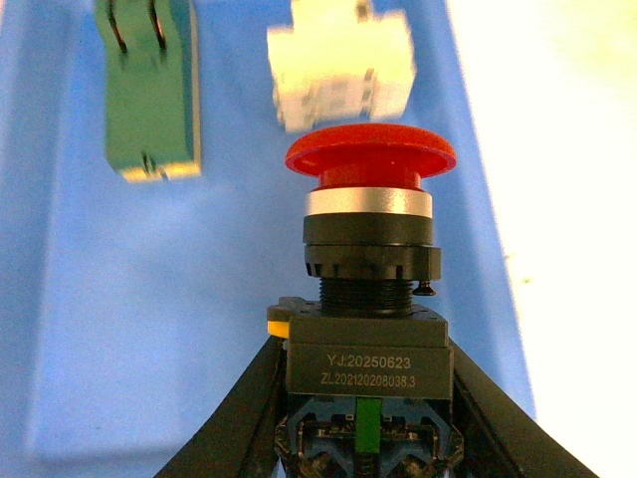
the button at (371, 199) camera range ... 78 mm
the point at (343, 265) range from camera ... 78 mm
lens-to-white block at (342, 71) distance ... 200 mm
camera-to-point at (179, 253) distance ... 219 mm
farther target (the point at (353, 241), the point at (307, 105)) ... the point at (307, 105)
